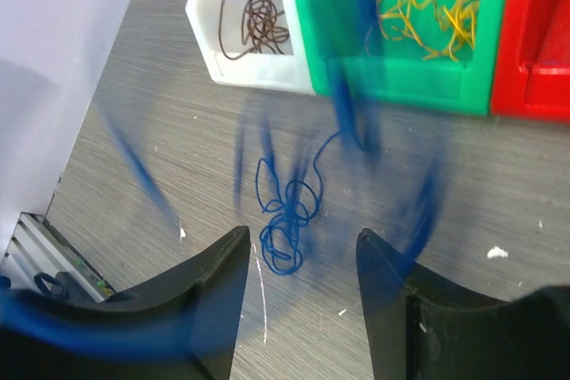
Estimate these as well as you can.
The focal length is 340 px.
Operator: Across the image, toward the white plastic bin @ column 266, row 70, which way does the white fleck @ column 497, row 252 need to go? Left or right?
Robot: left
Operator: Is the glossy green plastic bin @ column 438, row 83 within 20 cm of the gripper's fingertips by straight-line distance?
Robot: yes
Operator: Which way, up or down in the image, would the white fleck @ column 497, row 252 have to slide to end up at the glossy green plastic bin @ column 438, row 83?
Robot: up
Operator: To put the white plastic bin @ column 266, row 70 at the white fleck @ column 497, row 252, which way in the frame must it move? Answer with up or down.
Robot: down
